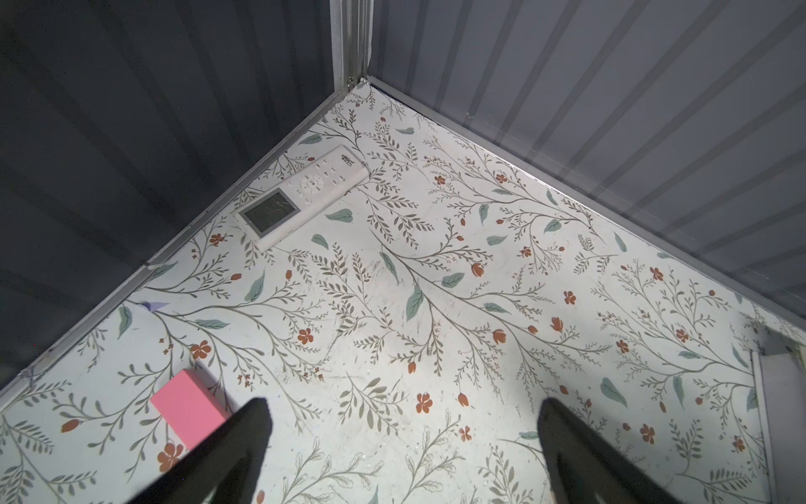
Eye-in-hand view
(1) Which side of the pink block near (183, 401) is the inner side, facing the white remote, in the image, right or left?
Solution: right
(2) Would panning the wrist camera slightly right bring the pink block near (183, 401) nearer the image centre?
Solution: no
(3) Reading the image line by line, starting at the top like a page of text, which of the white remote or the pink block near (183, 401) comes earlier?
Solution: the white remote
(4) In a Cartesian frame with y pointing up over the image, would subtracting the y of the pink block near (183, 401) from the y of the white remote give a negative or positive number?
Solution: positive
